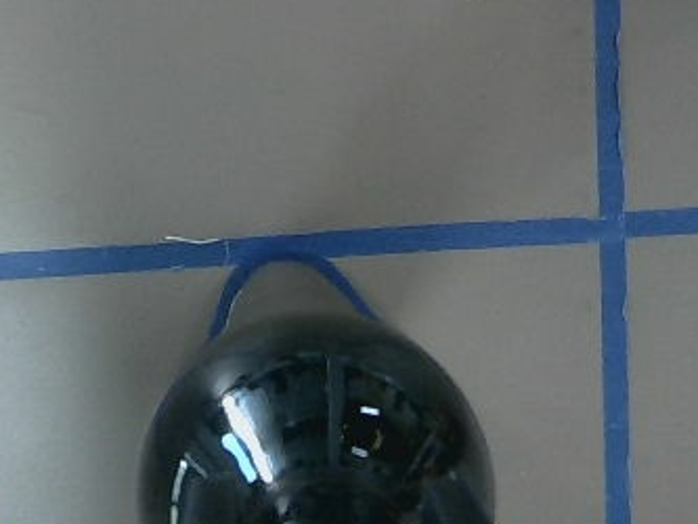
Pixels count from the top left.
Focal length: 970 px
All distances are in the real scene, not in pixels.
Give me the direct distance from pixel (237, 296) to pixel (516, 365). They're about 10.8 centimetres apart.
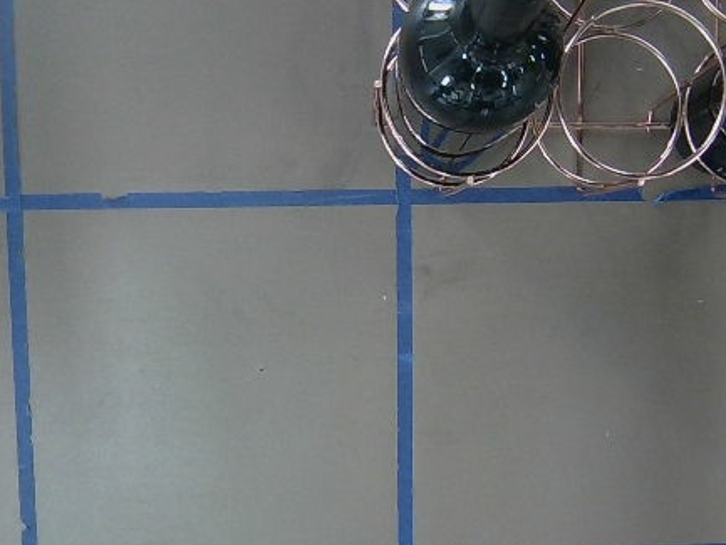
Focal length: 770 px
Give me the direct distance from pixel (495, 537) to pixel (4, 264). They're about 36.2 centimetres apart.
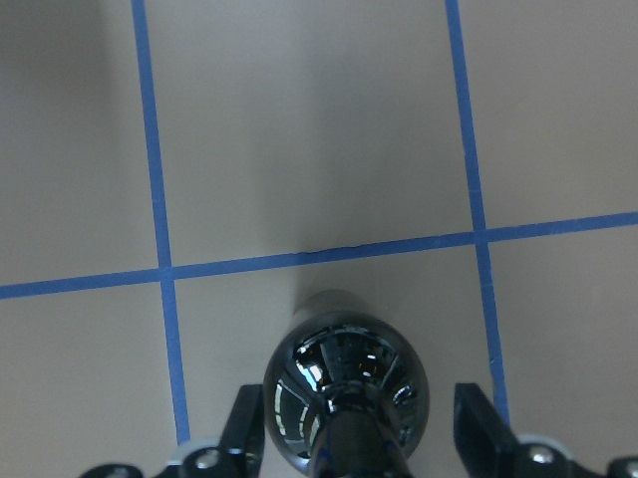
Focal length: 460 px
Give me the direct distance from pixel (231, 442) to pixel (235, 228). They're about 24.2 centimetres apart.
